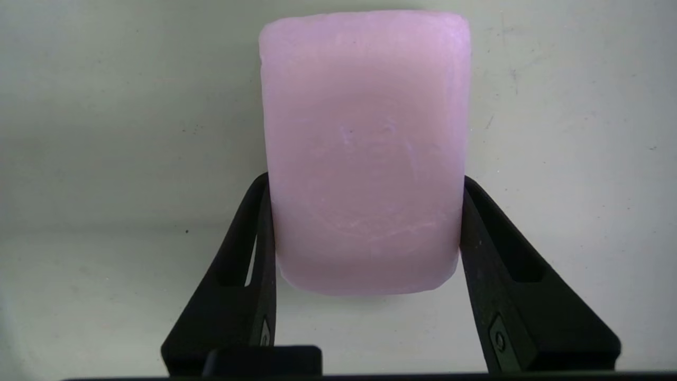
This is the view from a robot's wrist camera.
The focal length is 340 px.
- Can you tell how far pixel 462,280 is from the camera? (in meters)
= 0.139
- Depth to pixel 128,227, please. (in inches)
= 5.3
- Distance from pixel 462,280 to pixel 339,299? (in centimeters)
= 5.1
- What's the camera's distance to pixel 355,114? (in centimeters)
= 10.0
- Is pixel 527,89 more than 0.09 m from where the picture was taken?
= yes
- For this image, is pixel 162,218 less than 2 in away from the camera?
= no
